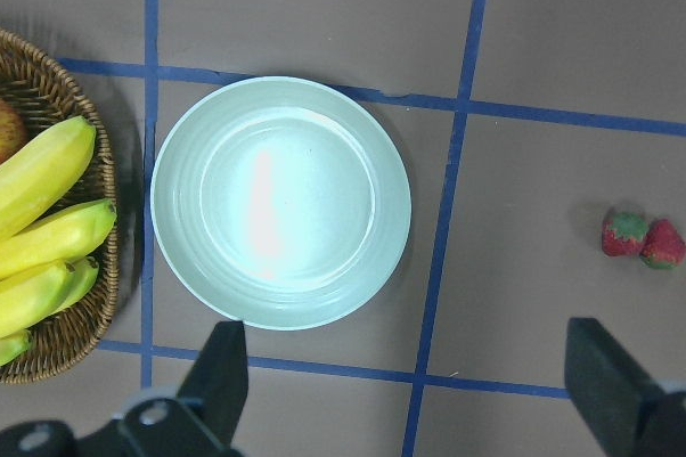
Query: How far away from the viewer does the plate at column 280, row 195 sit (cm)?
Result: 42.0
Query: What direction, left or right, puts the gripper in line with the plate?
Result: left
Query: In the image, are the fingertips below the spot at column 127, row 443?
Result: no
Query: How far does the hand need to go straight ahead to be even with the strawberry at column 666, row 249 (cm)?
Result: 24.9
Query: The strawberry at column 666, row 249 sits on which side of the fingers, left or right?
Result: right
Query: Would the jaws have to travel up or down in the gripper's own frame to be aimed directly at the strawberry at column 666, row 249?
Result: down
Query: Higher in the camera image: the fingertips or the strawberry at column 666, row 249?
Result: the strawberry at column 666, row 249
